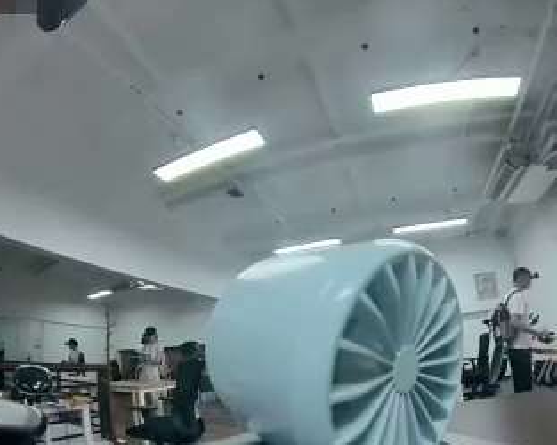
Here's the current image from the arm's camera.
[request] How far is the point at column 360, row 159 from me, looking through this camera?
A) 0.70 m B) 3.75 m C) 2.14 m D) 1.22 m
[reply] B) 3.75 m
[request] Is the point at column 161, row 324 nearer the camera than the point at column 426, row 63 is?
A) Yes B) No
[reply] B) No
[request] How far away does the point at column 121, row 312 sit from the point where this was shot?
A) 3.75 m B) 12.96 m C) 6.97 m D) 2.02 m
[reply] C) 6.97 m
